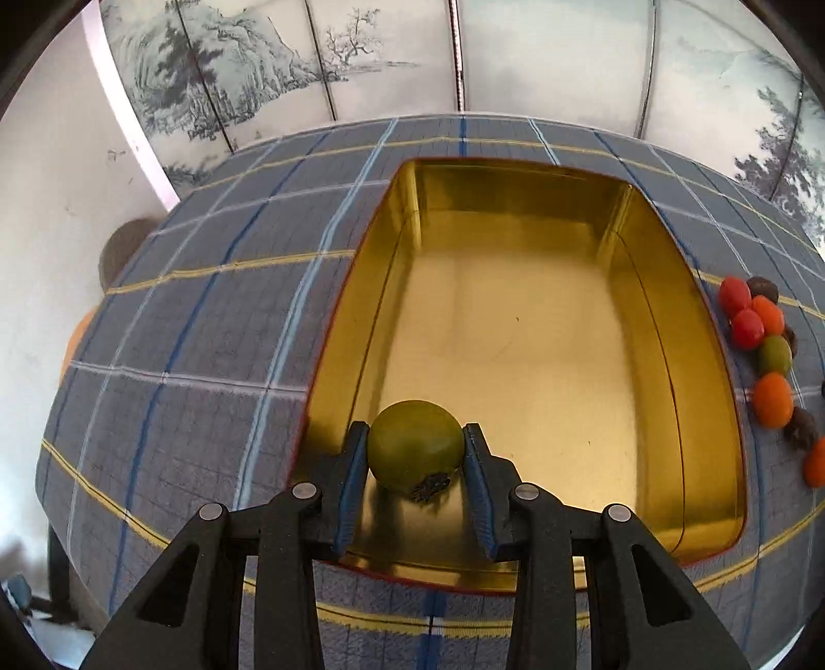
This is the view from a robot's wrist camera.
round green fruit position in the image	415,444
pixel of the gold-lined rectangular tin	665,288
